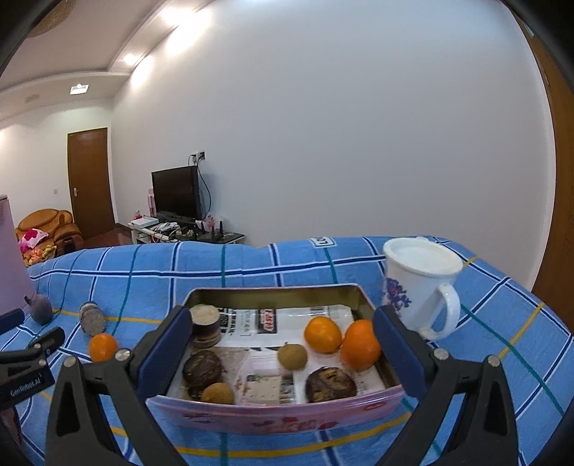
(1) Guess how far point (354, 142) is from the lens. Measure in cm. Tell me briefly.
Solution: Around 103.6 cm.
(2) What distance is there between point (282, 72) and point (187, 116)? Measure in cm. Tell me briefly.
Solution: That's roughly 103.3 cm.
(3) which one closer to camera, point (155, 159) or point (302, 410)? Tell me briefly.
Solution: point (302, 410)
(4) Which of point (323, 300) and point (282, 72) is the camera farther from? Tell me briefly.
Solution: I think point (282, 72).
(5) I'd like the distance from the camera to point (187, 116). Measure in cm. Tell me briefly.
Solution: 164.3 cm or so.
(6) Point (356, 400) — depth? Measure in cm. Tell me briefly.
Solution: 11.0 cm.
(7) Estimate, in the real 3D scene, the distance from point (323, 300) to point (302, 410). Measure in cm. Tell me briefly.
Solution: roughly 15.9 cm
